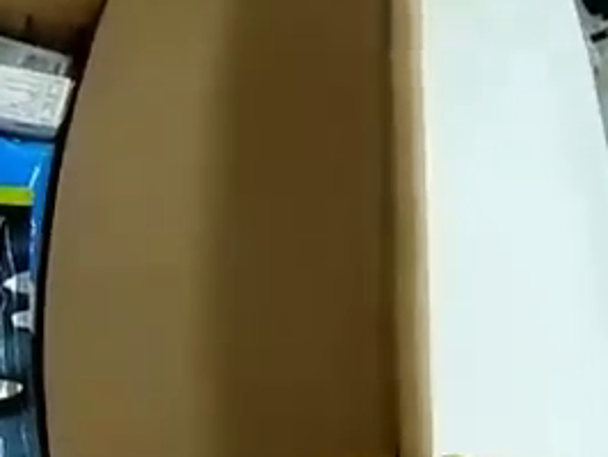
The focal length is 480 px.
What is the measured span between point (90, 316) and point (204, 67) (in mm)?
106

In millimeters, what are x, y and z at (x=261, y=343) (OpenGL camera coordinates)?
(-13, -34, -142)

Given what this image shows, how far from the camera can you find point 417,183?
107 millimetres

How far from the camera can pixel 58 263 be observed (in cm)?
18.9

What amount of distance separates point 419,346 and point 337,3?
127 millimetres

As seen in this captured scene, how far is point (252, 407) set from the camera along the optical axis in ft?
0.456

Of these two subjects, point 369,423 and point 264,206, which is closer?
point 369,423

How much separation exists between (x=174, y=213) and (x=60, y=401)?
0.311 feet

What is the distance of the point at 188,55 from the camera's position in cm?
18.5

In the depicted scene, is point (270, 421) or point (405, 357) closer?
point (405, 357)

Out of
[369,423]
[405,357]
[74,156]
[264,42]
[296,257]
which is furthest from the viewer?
[74,156]

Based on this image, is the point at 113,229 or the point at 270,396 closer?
the point at 270,396

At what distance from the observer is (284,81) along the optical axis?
6.39 inches

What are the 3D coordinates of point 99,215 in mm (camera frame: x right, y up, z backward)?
(-84, 5, -184)

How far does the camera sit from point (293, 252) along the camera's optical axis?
0.476ft

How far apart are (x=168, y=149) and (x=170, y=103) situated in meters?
0.020

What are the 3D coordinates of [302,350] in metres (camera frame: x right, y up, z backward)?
(-0.001, -0.035, -0.137)

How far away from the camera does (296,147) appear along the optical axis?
0.154 meters

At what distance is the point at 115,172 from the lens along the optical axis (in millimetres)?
185

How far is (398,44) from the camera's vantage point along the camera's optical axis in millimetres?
117

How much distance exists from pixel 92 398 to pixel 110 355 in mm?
21

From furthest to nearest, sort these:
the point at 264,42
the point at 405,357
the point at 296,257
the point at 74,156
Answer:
the point at 74,156 > the point at 264,42 > the point at 296,257 > the point at 405,357

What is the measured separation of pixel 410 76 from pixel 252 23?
8.9cm
